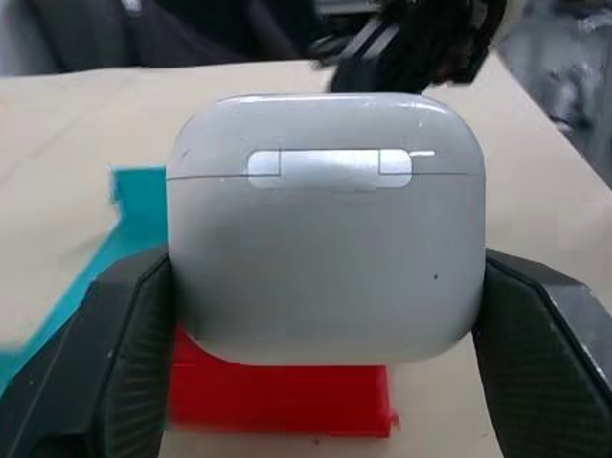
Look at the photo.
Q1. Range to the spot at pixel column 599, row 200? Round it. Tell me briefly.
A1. About 13 in.

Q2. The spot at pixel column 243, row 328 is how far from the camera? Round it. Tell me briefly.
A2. About 3 in from the camera.

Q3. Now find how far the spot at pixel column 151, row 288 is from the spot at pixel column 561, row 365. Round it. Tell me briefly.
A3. About 2 in.

